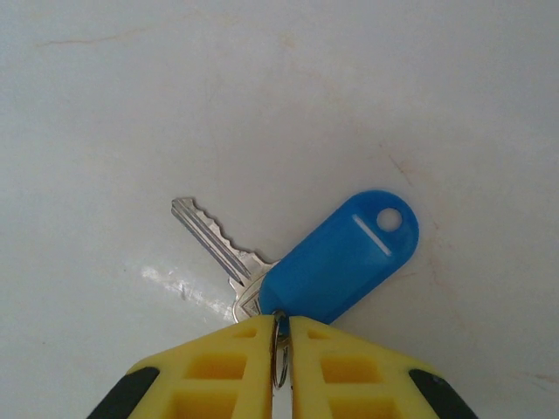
Operator: I'd like to know the distance between pixel (168,342) and the flat silver key at (214,245). (in cm) Number only.
Robot: 3.6
Operator: depth of the flat silver key at (214,245)
(in cm) Number only.
Robot: 10.2
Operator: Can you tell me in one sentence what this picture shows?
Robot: A silver key with a blue plastic tag lies on a pale surface, with a metal ring between the two yellow fingers of a gripper.
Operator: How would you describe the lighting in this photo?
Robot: Soft and somewhat dim
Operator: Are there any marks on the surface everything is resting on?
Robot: Yes, it has a few faint brownish streaks.
